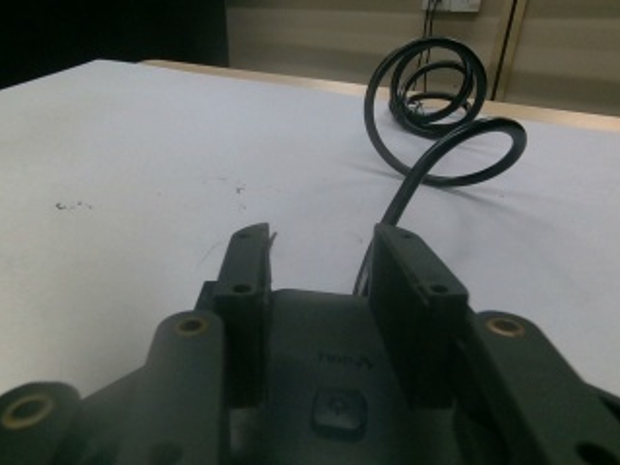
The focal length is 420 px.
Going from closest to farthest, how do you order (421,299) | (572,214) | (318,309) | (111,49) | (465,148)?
(421,299)
(318,309)
(572,214)
(465,148)
(111,49)

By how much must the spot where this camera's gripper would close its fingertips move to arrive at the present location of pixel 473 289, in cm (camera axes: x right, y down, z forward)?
(7.9, 2.2, 10.2)

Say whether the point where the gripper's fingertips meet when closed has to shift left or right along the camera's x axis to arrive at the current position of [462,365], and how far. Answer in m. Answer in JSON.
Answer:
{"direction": "right", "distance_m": 0.025}

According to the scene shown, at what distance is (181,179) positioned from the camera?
0.317 metres

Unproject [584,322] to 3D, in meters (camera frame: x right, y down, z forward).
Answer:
(0.123, 0.041, 0.196)

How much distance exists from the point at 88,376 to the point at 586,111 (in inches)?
58.95

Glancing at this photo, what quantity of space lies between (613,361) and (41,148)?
0.443 metres

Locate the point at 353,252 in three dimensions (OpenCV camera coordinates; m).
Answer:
(0.024, 0.011, 0.240)

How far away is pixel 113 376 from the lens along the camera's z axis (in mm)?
177

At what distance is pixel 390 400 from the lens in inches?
3.32

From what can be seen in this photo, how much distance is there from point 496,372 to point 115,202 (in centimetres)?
28.8

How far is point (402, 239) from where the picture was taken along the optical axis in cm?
11.1

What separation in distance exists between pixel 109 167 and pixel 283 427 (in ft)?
1.034

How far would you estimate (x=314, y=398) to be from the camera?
86 millimetres

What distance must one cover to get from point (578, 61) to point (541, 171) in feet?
3.903

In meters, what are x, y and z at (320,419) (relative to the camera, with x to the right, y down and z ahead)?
(0.002, 0.036, 0.082)

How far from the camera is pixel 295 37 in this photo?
5.307 feet

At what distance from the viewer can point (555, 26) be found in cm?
122.5

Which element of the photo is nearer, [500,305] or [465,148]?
[500,305]

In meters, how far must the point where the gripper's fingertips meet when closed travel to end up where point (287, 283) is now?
0.111

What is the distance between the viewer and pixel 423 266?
0.090m

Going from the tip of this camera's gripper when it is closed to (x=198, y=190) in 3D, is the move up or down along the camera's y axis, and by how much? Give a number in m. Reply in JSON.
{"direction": "up", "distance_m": 0.037}

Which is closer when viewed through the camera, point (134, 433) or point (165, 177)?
point (134, 433)

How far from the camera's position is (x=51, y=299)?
0.216 metres

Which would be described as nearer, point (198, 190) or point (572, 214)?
point (572, 214)

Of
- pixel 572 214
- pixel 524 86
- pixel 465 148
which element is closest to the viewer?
pixel 572 214
